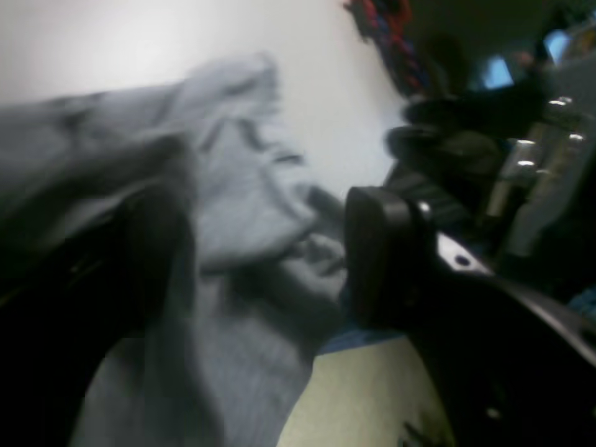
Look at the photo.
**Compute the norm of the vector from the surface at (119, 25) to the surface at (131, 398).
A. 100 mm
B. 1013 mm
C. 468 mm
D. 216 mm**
D. 216 mm

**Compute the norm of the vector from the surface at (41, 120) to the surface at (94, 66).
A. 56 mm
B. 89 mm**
A. 56 mm

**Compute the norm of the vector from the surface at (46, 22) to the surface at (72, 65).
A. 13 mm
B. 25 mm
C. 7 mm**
B. 25 mm

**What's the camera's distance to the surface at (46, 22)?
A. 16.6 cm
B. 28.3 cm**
A. 16.6 cm

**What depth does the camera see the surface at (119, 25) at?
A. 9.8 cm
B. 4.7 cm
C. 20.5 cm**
C. 20.5 cm

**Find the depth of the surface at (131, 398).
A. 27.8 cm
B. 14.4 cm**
B. 14.4 cm

